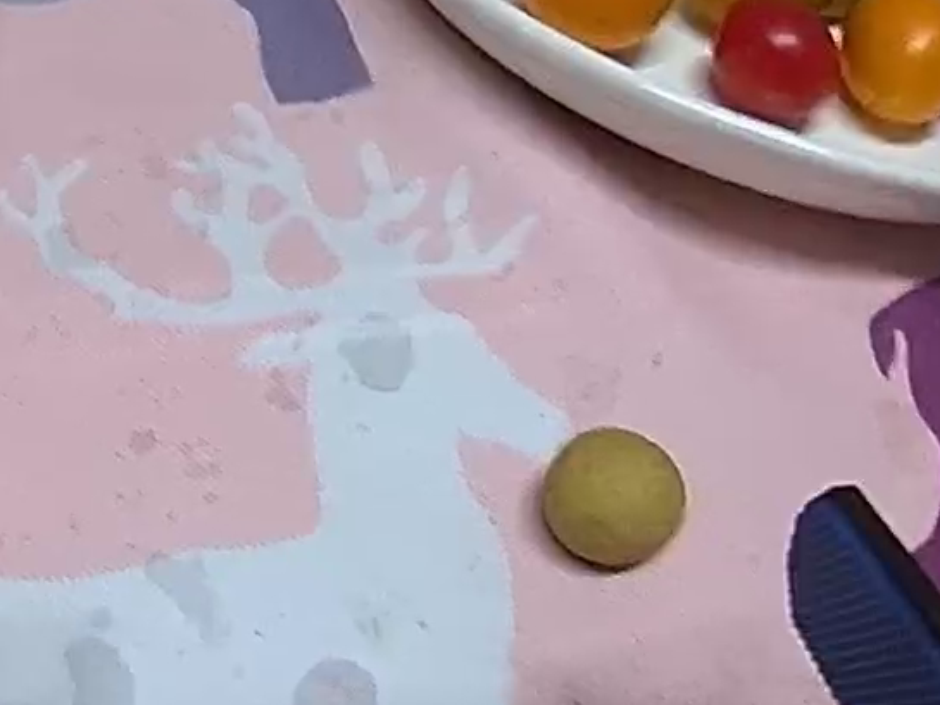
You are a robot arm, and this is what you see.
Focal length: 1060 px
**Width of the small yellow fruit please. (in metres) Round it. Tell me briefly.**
Roughly 0.02 m.

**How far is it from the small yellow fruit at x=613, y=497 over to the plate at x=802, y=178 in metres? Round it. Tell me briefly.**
0.08 m or so.

